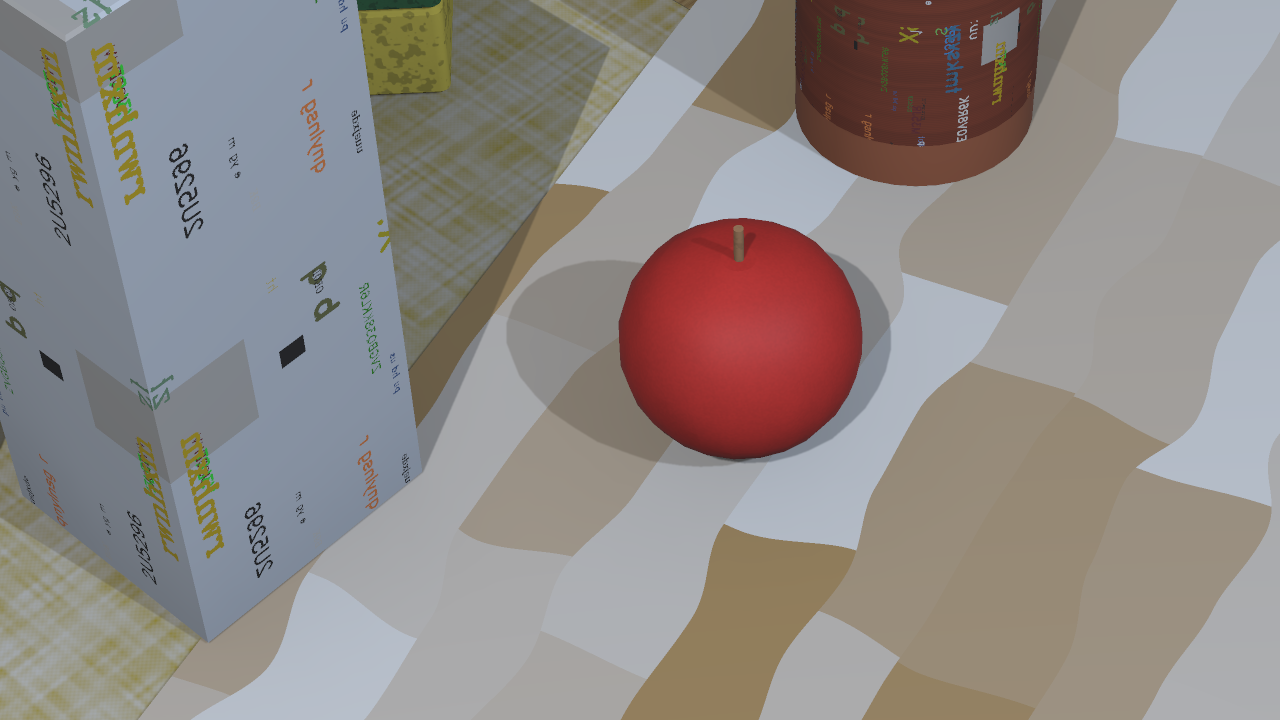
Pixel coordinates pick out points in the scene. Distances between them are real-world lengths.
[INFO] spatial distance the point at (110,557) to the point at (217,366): 88 mm
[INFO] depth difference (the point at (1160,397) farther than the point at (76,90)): 174 mm
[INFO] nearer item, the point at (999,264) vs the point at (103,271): the point at (103,271)
